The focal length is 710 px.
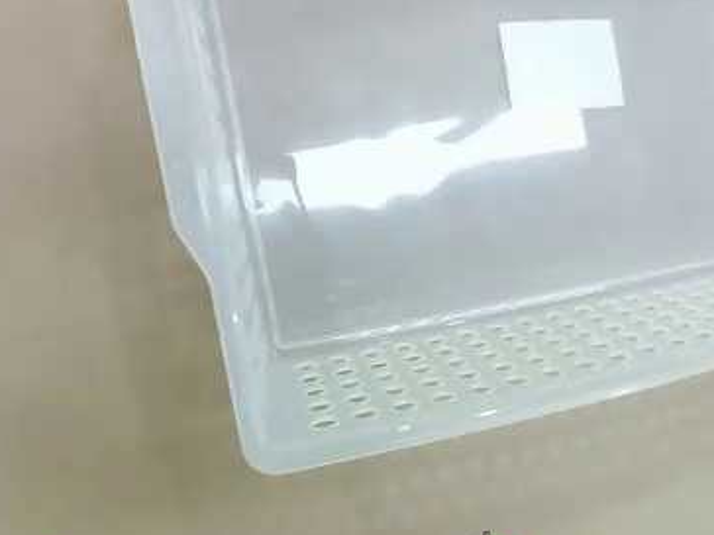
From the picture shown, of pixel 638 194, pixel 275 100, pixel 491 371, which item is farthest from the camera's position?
pixel 638 194

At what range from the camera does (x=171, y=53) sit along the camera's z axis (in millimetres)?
172

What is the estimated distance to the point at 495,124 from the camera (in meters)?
0.263

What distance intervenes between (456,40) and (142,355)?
0.165 m

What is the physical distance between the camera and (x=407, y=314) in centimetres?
26.7

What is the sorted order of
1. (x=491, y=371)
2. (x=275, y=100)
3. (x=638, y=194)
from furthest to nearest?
(x=638, y=194) > (x=275, y=100) > (x=491, y=371)

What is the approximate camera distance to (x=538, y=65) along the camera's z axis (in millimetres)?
263

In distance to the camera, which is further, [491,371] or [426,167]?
[426,167]

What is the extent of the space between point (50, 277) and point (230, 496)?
0.109 meters

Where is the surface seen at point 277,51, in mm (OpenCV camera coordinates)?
(-27, -77, 245)

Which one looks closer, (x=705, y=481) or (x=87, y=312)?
(x=87, y=312)

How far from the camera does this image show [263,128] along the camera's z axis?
24.8cm

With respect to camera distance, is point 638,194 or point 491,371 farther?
point 638,194

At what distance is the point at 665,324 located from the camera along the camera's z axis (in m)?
0.238

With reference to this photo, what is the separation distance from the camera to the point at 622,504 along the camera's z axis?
0.970ft

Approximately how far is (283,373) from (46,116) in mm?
125

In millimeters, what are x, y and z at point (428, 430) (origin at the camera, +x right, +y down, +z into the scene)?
(21, 45, 194)

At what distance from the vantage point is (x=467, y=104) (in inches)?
10.23

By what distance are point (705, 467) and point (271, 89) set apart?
25.6 cm

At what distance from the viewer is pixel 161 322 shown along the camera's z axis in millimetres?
250

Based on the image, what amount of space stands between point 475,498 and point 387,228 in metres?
0.118

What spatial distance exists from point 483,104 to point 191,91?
125 millimetres

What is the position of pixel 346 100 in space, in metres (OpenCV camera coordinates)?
(-0.003, -0.060, 0.252)
